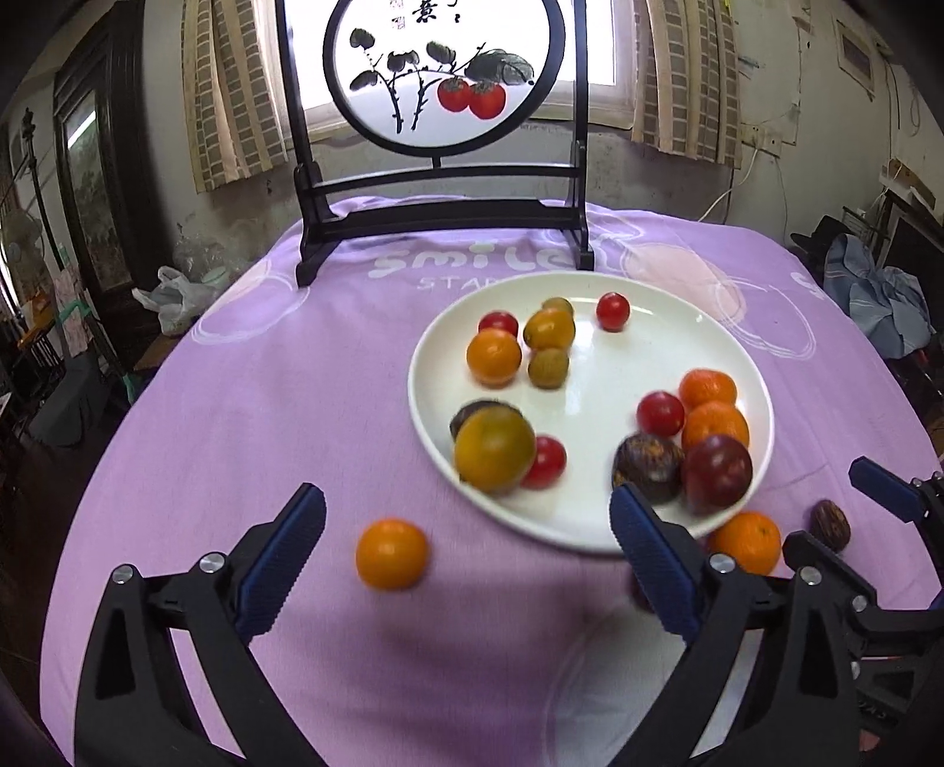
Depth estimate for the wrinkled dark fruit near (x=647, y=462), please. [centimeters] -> The camera is 17.1 cm from the wrinkled dark fruit near (x=647, y=462).
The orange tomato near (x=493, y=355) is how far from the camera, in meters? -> Somewhere near 0.238 m.
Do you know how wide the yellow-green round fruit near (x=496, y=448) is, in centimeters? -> I'd put it at 3.7 cm.
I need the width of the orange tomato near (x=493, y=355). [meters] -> 0.036 m
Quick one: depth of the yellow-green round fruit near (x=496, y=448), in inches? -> Roughly 6.3 in from the viewpoint.
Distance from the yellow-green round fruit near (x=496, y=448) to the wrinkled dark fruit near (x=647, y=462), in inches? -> Close to 3.3 in.
